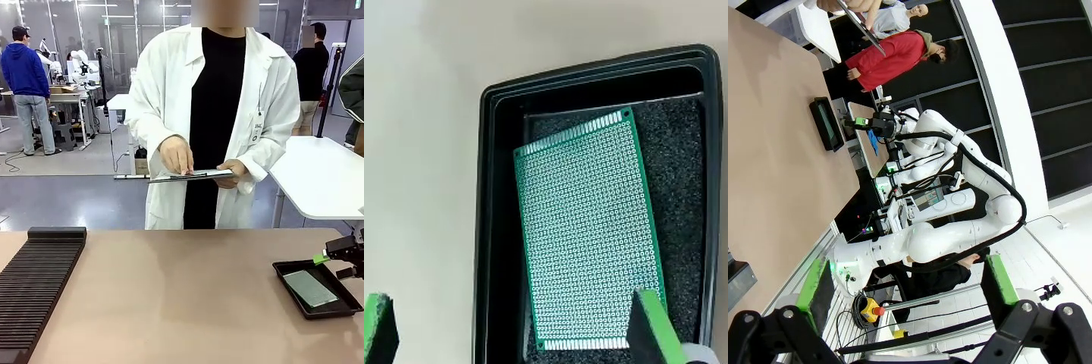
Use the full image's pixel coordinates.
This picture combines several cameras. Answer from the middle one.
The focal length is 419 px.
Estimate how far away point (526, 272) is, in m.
0.237
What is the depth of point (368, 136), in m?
0.380
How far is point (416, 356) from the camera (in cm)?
31.2
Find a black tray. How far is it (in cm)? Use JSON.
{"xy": [497, 245], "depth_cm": 23.7}
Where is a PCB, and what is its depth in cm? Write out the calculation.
Pixel: (589, 227)
Endpoints: (575, 126), (604, 349)
Span in the image = √((604 − 575)² + (349 − 126)²) = 225 px
Physical span ≈ 11.9 cm
Distance = focal length × physical span ÷ span in the image = 419 × 11.9 ÷ 225 = 22.2 cm
